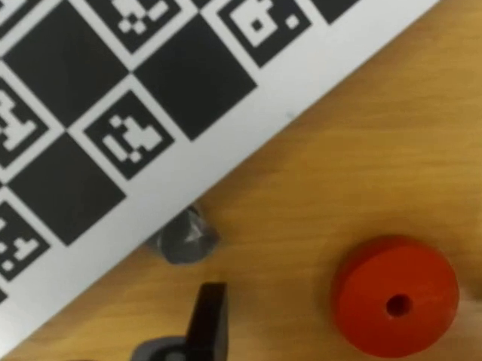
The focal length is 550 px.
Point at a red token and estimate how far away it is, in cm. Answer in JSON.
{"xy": [392, 292], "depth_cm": 15.7}
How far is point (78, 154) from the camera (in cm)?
12.7
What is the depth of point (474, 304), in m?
0.172
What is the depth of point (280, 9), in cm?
12.0
